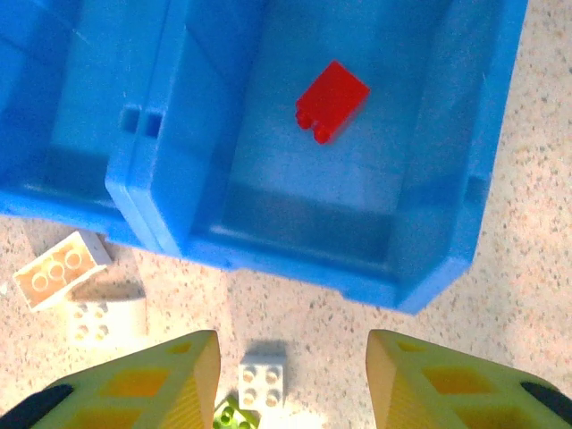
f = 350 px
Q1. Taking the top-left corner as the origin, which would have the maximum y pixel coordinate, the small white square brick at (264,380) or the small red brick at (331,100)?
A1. the small white square brick

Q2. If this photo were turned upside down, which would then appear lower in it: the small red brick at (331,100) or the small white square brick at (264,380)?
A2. the small red brick

